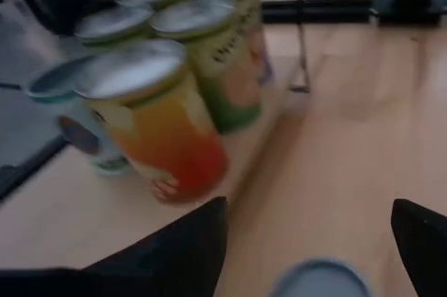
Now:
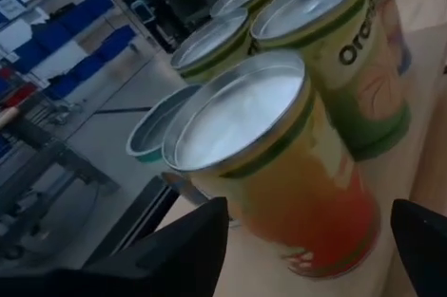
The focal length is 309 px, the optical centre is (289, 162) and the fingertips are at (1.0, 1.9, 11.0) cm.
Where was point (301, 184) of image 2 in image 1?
[174, 124]
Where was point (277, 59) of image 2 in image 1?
[168, 46]
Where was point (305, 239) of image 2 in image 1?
[173, 168]
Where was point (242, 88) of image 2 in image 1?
[140, 60]
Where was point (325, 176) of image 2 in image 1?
[189, 122]
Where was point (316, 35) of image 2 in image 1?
[198, 37]
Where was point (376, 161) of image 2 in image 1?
[232, 136]
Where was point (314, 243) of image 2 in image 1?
[179, 172]
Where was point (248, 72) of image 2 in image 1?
[146, 50]
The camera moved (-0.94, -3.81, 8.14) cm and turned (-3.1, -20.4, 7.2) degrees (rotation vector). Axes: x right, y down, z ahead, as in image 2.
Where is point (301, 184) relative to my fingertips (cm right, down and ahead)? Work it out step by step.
In image 1: (174, 124)
Lens distortion: small
With the camera's turn undone = (174, 124) rotated by (3.1, 20.4, -7.2) degrees = (284, 117)
Shift in y = 117 - 184 = -67 px
Pixels from centre = 117 - 162 = -45 px
Depth = (focal length × move down - pixels from centre × move ahead) / shift = (309 × (-3.81) - (-45) × 8.14) / (-67) = (-1177.29 - (-366.3)) / (-67) = -810.99 / (-67) = 12.1 cm
Right of the camera = (x - centre x) × depth / focal length = (301 - 289) × 12.1 / 309 = 0.5 cm
Down from the camera = (y - centre y) × depth / focal length = (184 - 162) × 12.1 / 309 = 0.9 cm
Offset = (right, down, depth) - fingertips = (0.5, 0.9, 12.1) - (1.0, 1.9, 11.0) = (-0.5, -1.0, 1.1) cm
Between the fingers? maybe
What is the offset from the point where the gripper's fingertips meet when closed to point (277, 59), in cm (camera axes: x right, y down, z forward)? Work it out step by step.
In image 1: (168, 46)
Lens distortion: small, but there's too little parallax to triangulate reliably
Estimated depth ≈ 13.1 cm
Right of the camera = (x - centre x) × depth / focal length = (277 - 289) × 13.1 / 309 = -0.5 cm
Down from the camera = (y - centre y) × depth / focal length = (59 - 162) × 13.1 / 309 = -4.4 cm
Offset = (right, down, depth) - fingertips = (-0.5, -4.4, 13.1) - (1.0, 1.9, 11.0) = (-1.5, -6.3, 2.1) cm
Between the fingers? no
